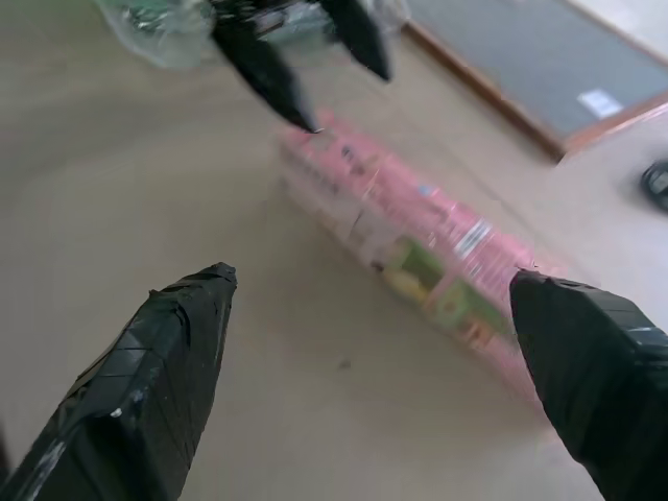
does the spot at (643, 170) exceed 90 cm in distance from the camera no
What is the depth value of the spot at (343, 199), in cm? 26.0 cm
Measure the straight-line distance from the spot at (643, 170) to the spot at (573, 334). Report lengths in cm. 41.2 cm
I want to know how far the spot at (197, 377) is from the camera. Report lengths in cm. 7.7 cm
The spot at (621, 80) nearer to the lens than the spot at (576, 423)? no
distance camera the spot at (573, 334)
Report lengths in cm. 7.5 cm
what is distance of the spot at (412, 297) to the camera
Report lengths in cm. 26.4 cm
